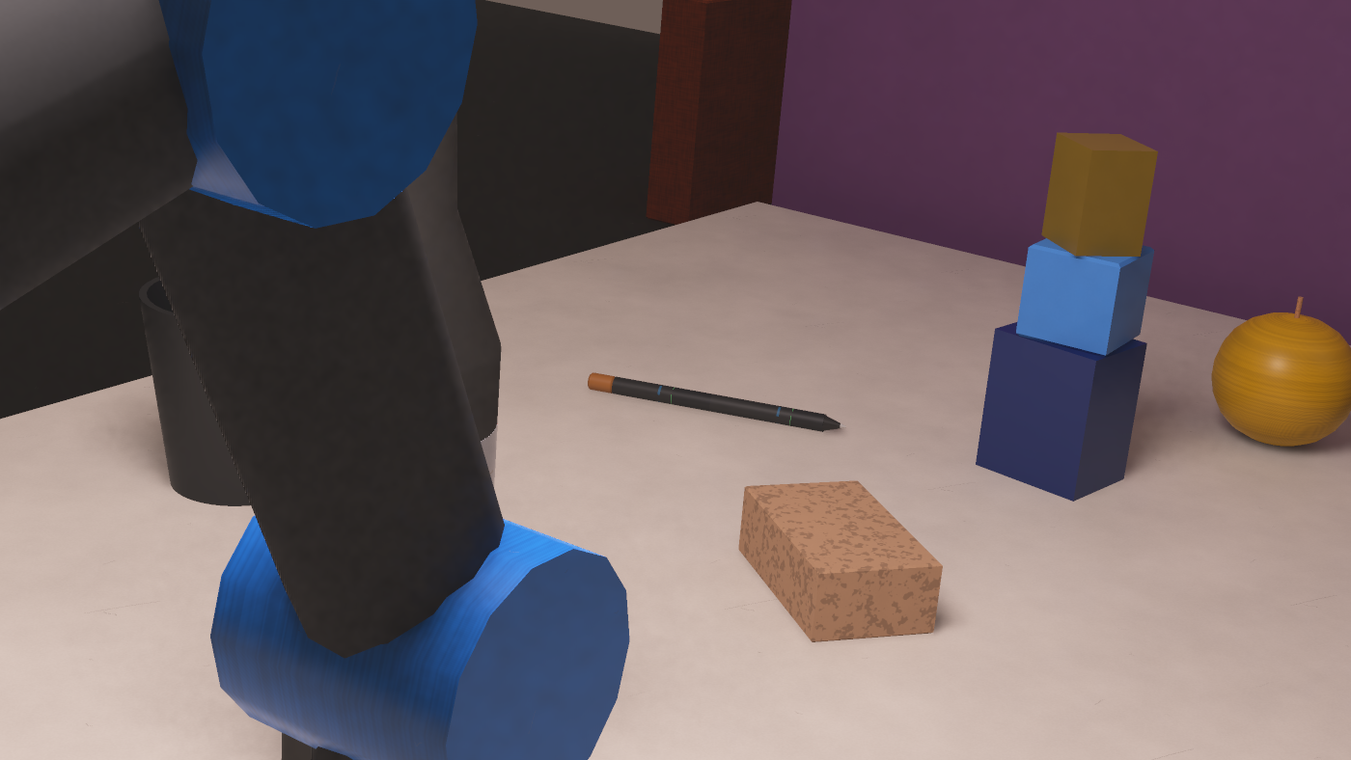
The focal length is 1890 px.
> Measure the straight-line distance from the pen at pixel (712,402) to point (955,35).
441mm
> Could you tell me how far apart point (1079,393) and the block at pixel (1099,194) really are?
87mm
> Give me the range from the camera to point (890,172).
1283mm
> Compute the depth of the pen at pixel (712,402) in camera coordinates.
897mm
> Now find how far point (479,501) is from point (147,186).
115mm
